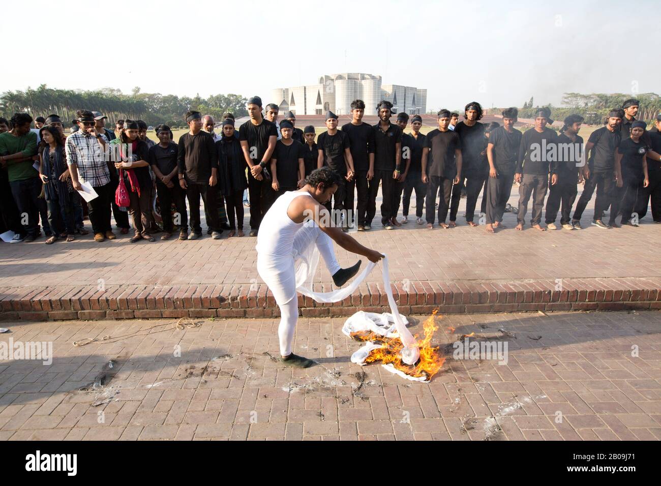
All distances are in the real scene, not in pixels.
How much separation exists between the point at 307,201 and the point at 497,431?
2.13 meters

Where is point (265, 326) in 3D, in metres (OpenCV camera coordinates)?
(-0.71, 0.91, 4.34)

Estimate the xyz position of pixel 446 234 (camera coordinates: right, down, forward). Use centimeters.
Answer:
(203, -15, 693)

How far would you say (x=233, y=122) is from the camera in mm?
7062

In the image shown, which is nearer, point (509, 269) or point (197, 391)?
point (197, 391)

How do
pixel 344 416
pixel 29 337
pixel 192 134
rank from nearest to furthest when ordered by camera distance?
pixel 344 416 → pixel 29 337 → pixel 192 134

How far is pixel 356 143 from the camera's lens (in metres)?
7.01

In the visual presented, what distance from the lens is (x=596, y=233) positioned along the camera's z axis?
23.0ft

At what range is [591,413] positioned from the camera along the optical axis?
2877mm

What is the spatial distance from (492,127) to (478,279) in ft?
15.5

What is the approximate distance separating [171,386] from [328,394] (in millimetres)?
1301

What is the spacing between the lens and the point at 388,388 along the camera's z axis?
3.23 meters

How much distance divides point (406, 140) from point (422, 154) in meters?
0.41

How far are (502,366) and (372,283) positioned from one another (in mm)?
1755

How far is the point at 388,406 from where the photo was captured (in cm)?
300

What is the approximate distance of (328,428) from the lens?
2779 millimetres

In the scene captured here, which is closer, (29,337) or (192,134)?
(29,337)

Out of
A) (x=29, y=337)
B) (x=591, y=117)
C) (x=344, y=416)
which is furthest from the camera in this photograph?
(x=591, y=117)

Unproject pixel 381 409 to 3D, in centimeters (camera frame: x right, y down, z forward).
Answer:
(38, 125, 297)

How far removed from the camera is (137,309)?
4.50 metres

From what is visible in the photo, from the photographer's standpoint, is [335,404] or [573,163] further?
[573,163]

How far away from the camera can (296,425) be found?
2812 mm
